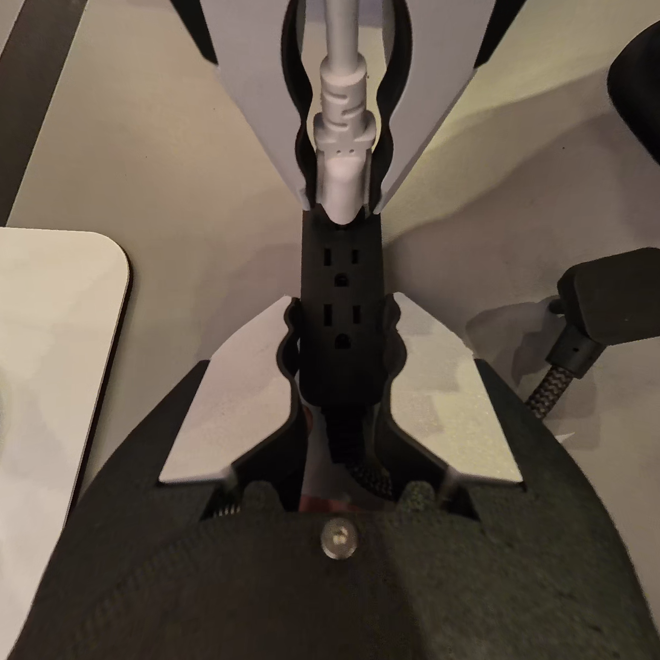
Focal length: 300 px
1. Guess how far the surface at (571, 253) is from the lens. Give it in centimetres. Reply in plain English.
Its depth is about 15.9 cm.
2. Which would the camera see as farther away: the surface at (456, 185) or the surface at (91, 597)? Reply in plain English.
The surface at (456, 185), by depth.
3. Which has more distance from the camera: the surface at (121, 414) or the surface at (485, 462)? Reply in plain English.
That's the surface at (121, 414).
4. The surface at (49, 518) and the surface at (29, 101): which of them is farther from the lens? Reply in plain English.
The surface at (29, 101) is more distant.
5. Judging from the image, how far is the surface at (29, 101) from the surface at (456, 185)? Give it in centimetres. Reply in plain English.
Approximately 28.1 cm.
